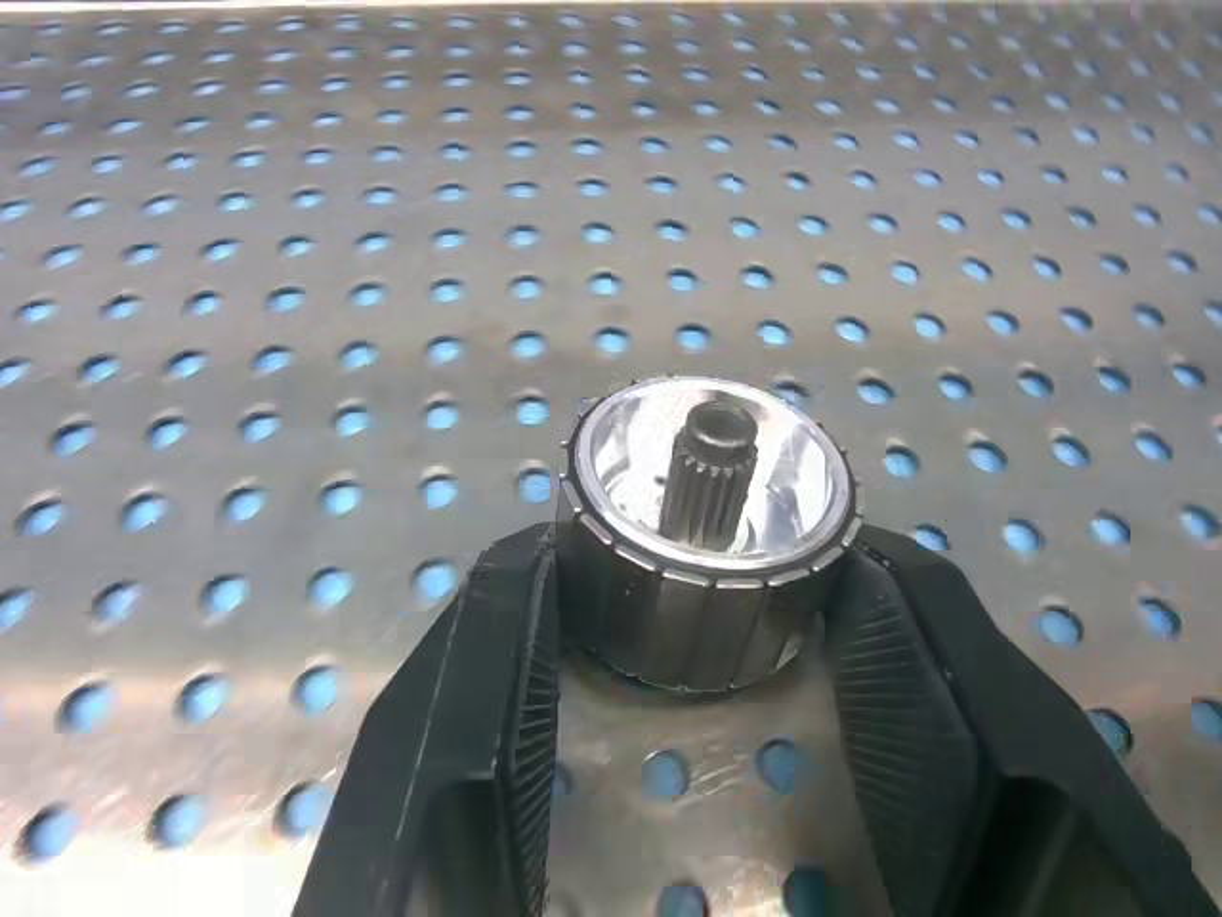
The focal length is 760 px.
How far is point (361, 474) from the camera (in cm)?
12.3
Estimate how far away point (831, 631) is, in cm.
9.1
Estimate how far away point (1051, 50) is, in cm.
22.4
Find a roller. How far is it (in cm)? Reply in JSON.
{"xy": [705, 518], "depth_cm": 8.5}
